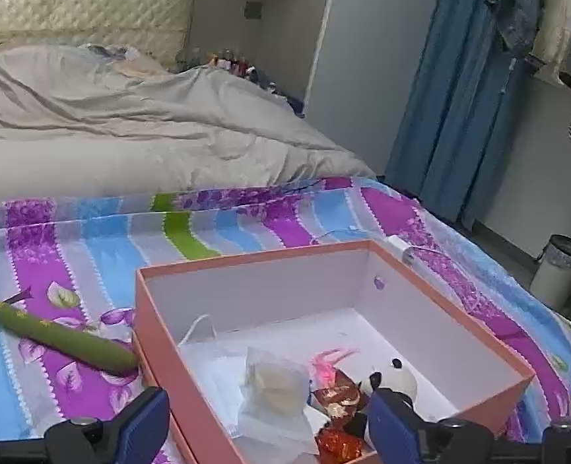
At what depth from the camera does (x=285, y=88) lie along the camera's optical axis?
2239 mm

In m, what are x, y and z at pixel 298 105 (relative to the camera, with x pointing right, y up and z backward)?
(0.057, 0.563, -2.160)

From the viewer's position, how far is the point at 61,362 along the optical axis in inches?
20.12

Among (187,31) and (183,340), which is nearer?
(183,340)

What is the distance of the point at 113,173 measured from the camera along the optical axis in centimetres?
80.5

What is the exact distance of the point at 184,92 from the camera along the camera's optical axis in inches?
50.73

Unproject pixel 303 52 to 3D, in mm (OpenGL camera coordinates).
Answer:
(82, 803, -2108)

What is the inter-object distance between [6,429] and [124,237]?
0.397 m

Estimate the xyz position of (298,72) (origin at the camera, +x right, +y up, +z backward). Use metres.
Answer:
(0.062, 0.724, -2.158)

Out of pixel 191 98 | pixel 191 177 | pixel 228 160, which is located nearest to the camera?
pixel 191 177

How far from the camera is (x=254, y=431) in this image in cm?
41.1

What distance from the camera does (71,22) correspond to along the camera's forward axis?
1.717 meters

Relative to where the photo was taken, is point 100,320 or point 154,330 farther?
point 100,320

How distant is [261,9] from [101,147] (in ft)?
5.647

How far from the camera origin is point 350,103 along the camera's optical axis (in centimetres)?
232.3

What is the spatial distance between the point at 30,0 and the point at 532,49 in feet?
5.933

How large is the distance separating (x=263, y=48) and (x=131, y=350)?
2046 millimetres

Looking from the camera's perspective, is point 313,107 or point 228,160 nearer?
point 228,160

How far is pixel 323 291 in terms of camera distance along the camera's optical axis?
2.232 ft

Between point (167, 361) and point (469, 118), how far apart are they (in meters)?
2.263

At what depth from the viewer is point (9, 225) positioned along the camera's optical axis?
68.5 cm

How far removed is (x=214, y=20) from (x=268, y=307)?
1882 mm

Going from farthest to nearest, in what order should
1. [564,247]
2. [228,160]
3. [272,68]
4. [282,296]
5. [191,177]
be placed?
[272,68] > [564,247] > [228,160] > [191,177] > [282,296]
